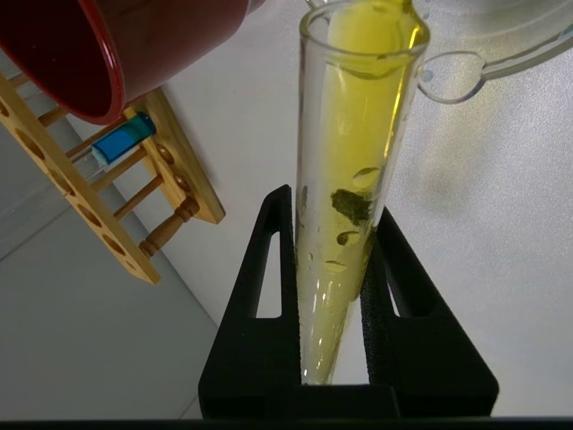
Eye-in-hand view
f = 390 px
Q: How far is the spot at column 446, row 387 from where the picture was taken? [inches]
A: Somewhere near 2.6 in.
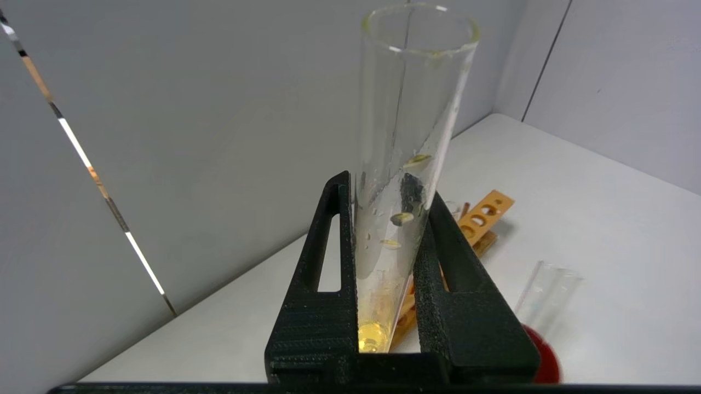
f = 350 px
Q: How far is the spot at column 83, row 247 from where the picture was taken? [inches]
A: Somewhere near 13.1 in.
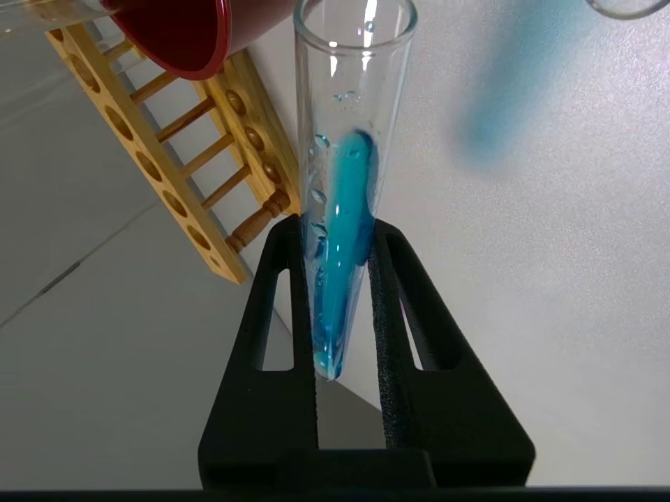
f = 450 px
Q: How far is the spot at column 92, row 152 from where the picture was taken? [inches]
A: Somewhere near 16.8 in.
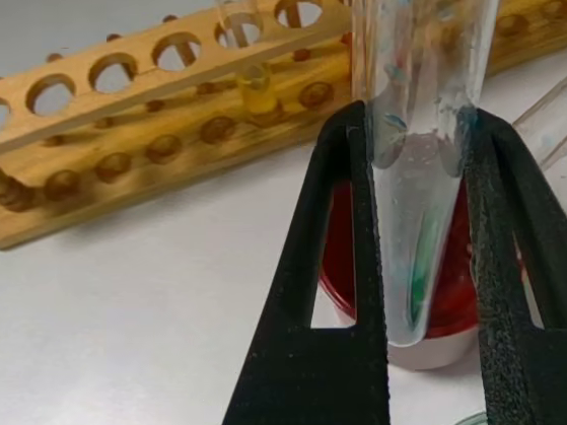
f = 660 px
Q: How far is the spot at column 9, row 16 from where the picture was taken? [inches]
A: Somewhere near 17.8 in.
